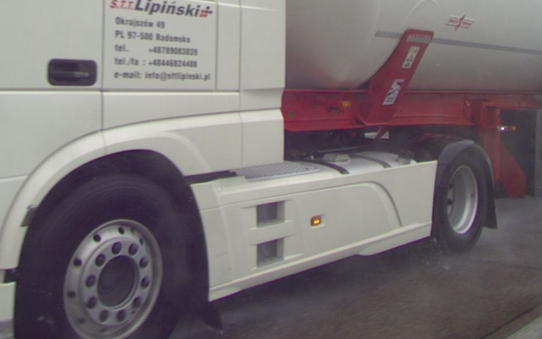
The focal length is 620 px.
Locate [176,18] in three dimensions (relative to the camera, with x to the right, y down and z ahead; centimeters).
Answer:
(-51, -78, 326)

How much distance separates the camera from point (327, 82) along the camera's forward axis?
5.42 m

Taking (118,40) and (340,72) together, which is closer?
(118,40)

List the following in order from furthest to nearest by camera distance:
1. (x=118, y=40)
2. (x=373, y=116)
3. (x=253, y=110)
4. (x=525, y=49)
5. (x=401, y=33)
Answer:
(x=525, y=49), (x=373, y=116), (x=401, y=33), (x=253, y=110), (x=118, y=40)

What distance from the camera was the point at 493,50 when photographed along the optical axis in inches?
259

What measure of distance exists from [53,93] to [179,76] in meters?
0.76

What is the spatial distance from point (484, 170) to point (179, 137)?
12.9ft

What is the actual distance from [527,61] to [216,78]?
4.97 metres

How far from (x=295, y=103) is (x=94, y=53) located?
61.7 inches

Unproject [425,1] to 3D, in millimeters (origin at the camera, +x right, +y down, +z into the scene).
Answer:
(1250, -1329, 5186)

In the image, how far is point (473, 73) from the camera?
6.70m

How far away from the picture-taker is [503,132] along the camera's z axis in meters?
7.26

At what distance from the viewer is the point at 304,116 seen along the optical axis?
4975mm

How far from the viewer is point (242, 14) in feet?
11.9

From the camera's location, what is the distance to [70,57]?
276 cm

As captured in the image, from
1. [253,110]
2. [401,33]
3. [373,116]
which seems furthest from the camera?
[373,116]

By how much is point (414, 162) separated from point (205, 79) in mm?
2285

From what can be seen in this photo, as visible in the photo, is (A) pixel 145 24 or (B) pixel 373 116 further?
(B) pixel 373 116

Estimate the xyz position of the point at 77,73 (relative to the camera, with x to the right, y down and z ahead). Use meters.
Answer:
(-0.91, -0.42, 2.78)

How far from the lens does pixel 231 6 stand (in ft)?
11.7

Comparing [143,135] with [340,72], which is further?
[340,72]

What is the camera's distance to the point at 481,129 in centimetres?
747

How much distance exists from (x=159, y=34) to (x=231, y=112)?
670 millimetres
